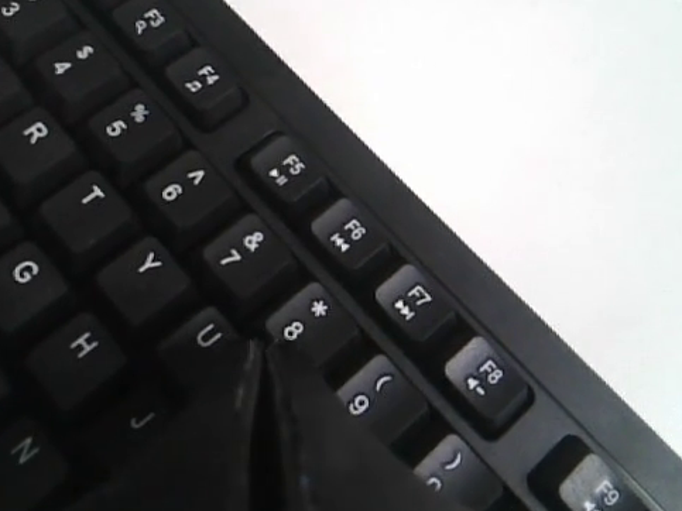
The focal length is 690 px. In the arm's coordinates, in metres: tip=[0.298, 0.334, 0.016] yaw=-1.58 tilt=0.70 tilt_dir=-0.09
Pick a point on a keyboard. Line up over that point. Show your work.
Keyboard: at (74, 185)
Going straight down, the gripper lands at: (257, 429)
Offset right in the picture ≈ -0.037 m
Offset up in the picture ≈ 0.047 m
Picture right, in the arm's axes = (cos(yaw), sin(yaw)) = (cos(-1.58), sin(-1.58)) = (-0.009, -1.000)
Picture up, in the arm's axes = (-sin(yaw), cos(yaw)) = (1.000, -0.009)
Move = offset right · picture right + offset up · picture up = -0.037 · (-0.009, -1.000) + 0.047 · (1.000, -0.009) = (0.047, 0.037) m
Target = tip + move = (0.298, 0.334) + (0.047, 0.037) = (0.345, 0.371) m
Distance to move = √(0.047² + 0.037²) = 0.060 m
Already lined up (within 0.02 m)? 0.060 ≥ 0.02, so no
